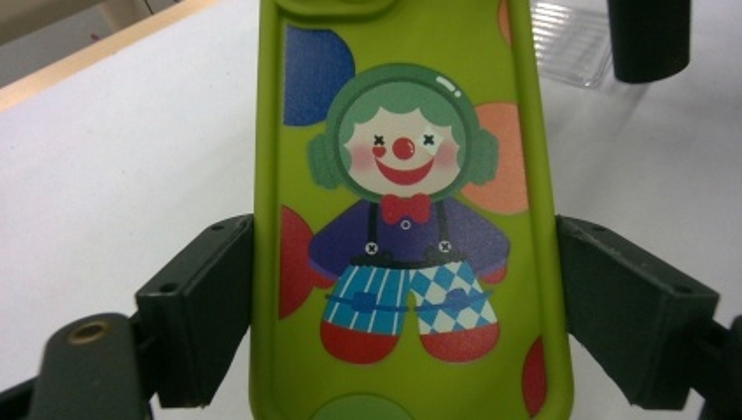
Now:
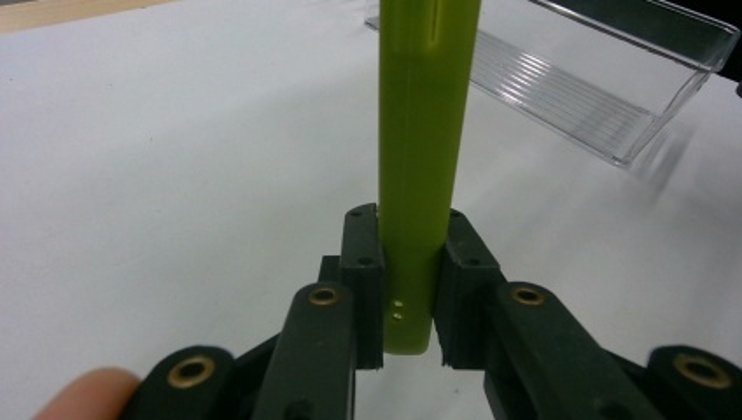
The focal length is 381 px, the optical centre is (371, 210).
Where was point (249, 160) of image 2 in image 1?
[208, 169]
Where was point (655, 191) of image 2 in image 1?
[630, 104]
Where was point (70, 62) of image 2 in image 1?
[57, 119]
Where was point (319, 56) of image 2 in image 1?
hidden
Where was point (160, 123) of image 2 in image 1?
[131, 154]
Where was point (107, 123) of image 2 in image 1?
[88, 165]
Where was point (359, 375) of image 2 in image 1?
hidden
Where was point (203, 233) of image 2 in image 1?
[169, 243]
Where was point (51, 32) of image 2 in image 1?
[41, 97]
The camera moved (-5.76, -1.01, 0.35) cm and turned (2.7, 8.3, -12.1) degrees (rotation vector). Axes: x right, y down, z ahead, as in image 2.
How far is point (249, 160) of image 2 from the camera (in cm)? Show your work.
Match in image 1: (208, 169)
Lens distortion: small
With the camera's turn undone = (208, 169) rotated by (-2.7, -8.3, 12.1) degrees = (151, 143)
Disparity in x = 151 − 249 = -98 px
Pixels from centre = 151 − 371 = -220 px
Depth = (focal length × move right − pixels from centre × move ahead) / disparity = (381 × (-5.76) − (-220) × 0.35) / (-98) = (-2194.56 − (-77)) / (-98) = -2117.56 / (-98) = 21.6 cm
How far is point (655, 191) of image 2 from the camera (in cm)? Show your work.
Match in image 1: (630, 104)
Lens distortion: small
With the camera's turn undone = (630, 104) rotated by (-2.7, -8.3, 12.1) degrees = (567, 177)
Disparity in x = 567 − 655 = -88 px
Pixels from centre = 567 − 371 = 196 px
Depth = (focal length × move right − pixels from centre × move ahead) / disparity = (381 × (-5.76) − 196 × 0.35) / (-88) = (-2194.56 − 68.6) / (-88) = -2263.16 / (-88) = 25.7 cm
